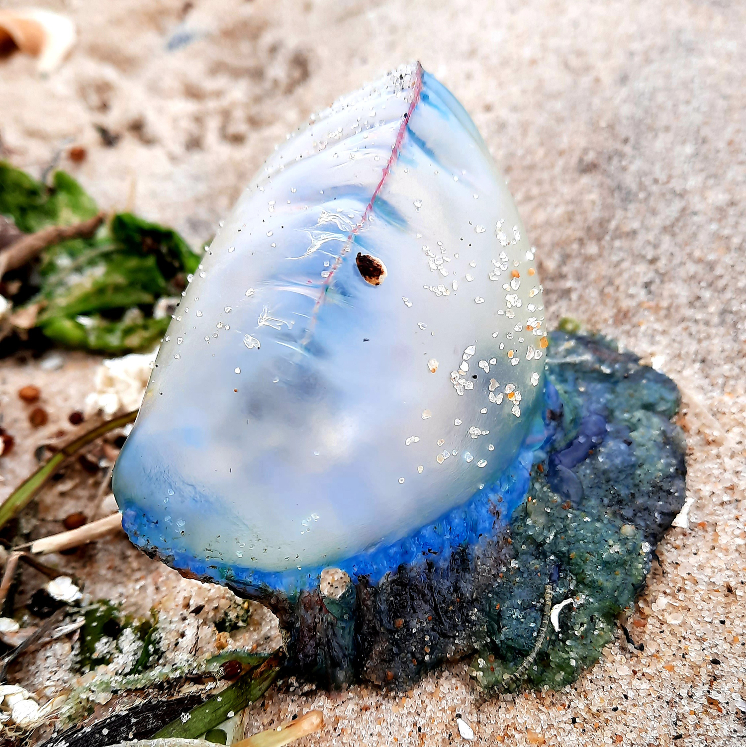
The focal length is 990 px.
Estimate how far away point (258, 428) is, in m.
0.08
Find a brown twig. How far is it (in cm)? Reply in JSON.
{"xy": [77, 535], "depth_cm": 10.9}
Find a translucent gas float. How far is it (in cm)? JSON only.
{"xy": [364, 391], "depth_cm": 8.5}
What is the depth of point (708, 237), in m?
0.12
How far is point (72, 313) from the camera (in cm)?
13.6
